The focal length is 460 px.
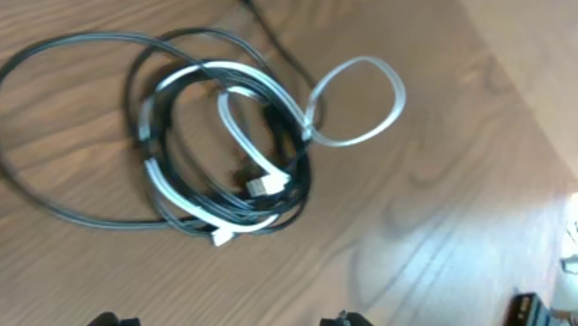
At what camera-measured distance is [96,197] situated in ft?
0.883

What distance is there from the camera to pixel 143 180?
29.5cm

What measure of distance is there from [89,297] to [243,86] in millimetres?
204

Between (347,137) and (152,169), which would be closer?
(152,169)

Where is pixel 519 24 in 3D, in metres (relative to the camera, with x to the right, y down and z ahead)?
(0.356, -0.215, 0.764)

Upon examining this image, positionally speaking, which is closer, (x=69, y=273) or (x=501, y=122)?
(x=69, y=273)

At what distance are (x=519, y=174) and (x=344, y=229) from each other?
15.89 inches

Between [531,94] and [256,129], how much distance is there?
0.604 metres

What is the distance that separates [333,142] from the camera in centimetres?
44.1

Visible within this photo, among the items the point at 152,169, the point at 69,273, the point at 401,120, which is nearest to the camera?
the point at 69,273

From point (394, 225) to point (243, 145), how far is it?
19.8cm

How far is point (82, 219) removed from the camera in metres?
0.258

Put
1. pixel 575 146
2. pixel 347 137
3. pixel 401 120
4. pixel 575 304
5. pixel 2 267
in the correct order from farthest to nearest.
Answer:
1. pixel 575 304
2. pixel 575 146
3. pixel 401 120
4. pixel 347 137
5. pixel 2 267

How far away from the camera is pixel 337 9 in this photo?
53.1cm

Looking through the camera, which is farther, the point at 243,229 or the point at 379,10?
the point at 379,10

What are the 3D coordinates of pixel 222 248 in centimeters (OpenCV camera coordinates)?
(-4.8, 6.0, 31.9)

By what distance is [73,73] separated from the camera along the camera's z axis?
0.944 ft

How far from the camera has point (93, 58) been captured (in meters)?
0.302

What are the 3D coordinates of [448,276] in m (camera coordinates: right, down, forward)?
(0.162, 0.117, 0.490)

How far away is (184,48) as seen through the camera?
36.0 cm

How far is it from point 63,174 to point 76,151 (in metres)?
0.018

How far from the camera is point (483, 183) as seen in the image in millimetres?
614

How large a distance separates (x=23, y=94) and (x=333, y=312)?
0.275 metres
